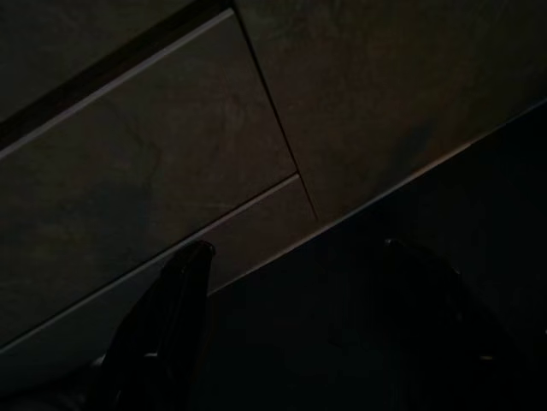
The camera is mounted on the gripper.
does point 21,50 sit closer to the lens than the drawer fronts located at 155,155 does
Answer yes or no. Yes
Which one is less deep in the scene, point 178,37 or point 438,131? Point 178,37
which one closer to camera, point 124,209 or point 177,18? Point 177,18
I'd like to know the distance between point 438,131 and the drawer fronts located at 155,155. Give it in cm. Approx. 43 cm
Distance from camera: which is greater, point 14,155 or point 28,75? Point 14,155
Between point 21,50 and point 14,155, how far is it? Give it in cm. Approx. 8 cm
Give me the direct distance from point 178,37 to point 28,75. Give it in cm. Approx. 9 cm
